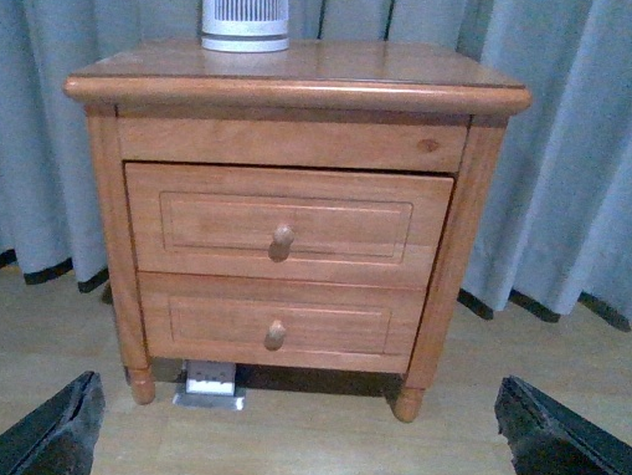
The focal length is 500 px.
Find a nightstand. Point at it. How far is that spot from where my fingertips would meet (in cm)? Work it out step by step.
Where the fingertips would meet: at (297, 394), depth ≈ 10.2 cm
Nightstand: at (297, 88), depth ≈ 46.2 cm
Forward = object depth − fingertip depth = 46.2 − 10.2 = 36.0 cm
Right of the fingertips ≈ 3.1 cm
Down from the fingertips ≈ -20.9 cm
Straight-line distance = √(forward² + right² + down²) = √(36.0² + 3.1² + (-20.9)²) = 41.7 cm
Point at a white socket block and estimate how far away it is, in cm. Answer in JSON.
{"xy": [211, 381], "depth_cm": 78.9}
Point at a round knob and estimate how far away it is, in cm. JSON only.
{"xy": [282, 241], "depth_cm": 56.4}
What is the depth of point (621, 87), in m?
0.73
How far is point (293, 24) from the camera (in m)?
0.74
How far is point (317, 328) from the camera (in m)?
0.64
